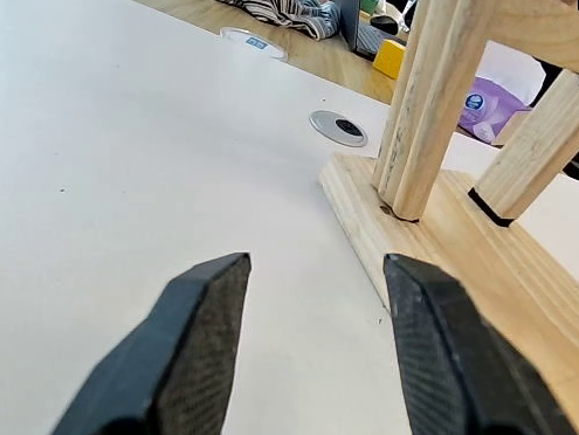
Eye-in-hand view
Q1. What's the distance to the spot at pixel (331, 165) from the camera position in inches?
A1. 9.5 inches.

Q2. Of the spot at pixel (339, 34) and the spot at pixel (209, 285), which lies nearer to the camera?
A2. The spot at pixel (209, 285).

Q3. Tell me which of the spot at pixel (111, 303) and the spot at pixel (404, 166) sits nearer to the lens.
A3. The spot at pixel (111, 303).

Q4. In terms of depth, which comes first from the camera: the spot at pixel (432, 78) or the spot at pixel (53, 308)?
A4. The spot at pixel (53, 308).

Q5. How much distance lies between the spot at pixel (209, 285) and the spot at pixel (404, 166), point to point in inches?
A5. 5.9 inches.

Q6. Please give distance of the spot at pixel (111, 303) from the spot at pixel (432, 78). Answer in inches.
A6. 6.7 inches.

